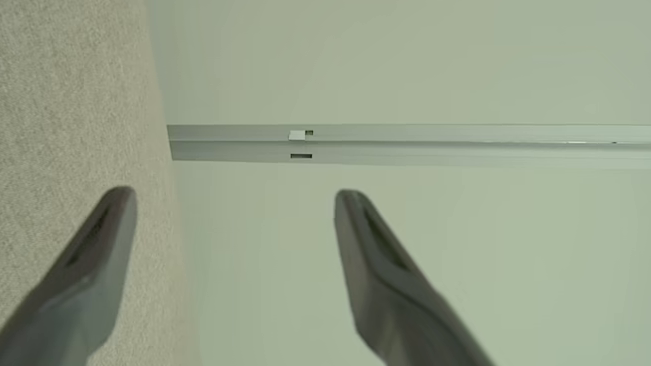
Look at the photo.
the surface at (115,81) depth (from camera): 0.281 meters
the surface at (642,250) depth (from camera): 0.926 meters
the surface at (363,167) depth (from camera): 0.818 meters
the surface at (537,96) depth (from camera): 0.753 meters
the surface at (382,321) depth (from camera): 0.087 meters
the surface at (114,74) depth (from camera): 0.278 meters
